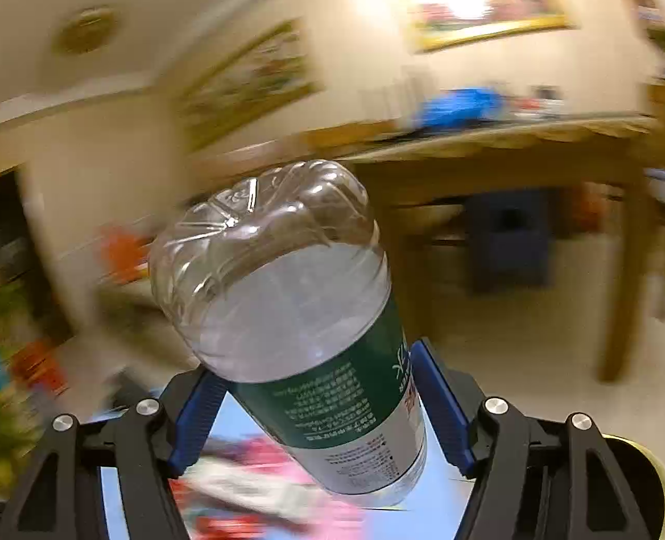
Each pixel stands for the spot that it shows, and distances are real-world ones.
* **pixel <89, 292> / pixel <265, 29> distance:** 3.12 m.
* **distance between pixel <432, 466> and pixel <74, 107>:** 4.12 m.
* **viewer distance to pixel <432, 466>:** 0.29 m.
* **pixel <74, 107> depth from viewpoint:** 2.32 m.
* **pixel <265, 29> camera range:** 2.20 m.
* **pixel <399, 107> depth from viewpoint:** 2.06 m.
